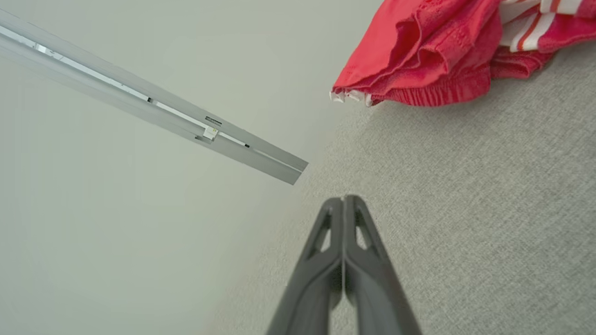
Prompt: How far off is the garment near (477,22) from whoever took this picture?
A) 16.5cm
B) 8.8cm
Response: A)

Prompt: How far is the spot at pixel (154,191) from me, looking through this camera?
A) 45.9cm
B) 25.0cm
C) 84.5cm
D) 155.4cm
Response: C)

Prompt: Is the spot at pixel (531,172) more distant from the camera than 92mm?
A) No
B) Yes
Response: B)

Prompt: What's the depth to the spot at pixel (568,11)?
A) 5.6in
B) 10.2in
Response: A)

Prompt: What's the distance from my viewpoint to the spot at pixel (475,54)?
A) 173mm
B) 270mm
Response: A)

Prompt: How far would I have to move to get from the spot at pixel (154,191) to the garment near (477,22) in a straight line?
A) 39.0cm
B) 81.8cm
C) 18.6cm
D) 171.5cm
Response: B)

